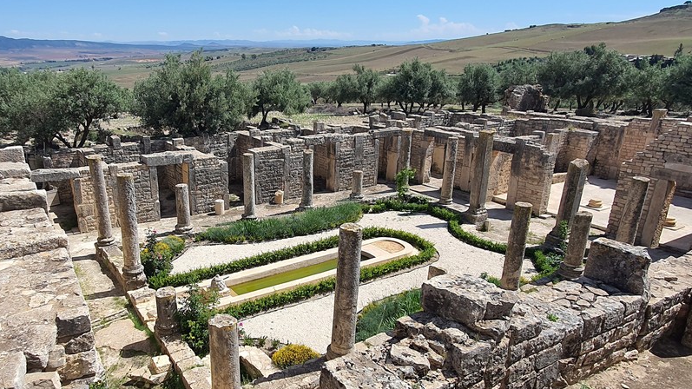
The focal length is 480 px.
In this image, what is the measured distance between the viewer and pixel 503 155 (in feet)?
80.3

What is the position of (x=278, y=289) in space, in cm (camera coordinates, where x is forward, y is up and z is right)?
(1390, -280, -206)

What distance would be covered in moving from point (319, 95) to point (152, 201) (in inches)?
1463

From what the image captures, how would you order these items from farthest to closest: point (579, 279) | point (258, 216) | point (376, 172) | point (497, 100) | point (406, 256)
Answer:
1. point (497, 100)
2. point (376, 172)
3. point (258, 216)
4. point (406, 256)
5. point (579, 279)

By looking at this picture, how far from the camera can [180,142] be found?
24453 millimetres

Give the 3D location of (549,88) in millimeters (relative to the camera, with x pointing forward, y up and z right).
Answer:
(47803, 9491, 17962)

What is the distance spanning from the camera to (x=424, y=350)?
18.6ft

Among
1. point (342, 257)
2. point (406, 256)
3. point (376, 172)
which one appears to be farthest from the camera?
point (376, 172)

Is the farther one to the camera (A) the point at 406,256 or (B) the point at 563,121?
(B) the point at 563,121

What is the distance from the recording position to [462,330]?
19.0 ft

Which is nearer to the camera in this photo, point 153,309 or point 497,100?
point 153,309

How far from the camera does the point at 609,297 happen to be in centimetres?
745

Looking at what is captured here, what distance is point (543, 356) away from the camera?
247 inches

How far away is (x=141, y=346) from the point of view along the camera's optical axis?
10.3 m

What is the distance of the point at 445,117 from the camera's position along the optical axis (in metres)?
36.0

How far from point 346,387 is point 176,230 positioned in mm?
14667

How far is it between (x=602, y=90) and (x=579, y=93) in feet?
5.51

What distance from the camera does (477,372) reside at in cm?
551

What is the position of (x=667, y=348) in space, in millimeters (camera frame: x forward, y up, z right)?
(8395, -2506, 5061)

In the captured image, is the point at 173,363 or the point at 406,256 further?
the point at 406,256

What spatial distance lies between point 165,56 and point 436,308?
30.3 m

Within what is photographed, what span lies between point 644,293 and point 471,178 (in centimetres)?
1584

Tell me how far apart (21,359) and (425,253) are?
46.4 feet
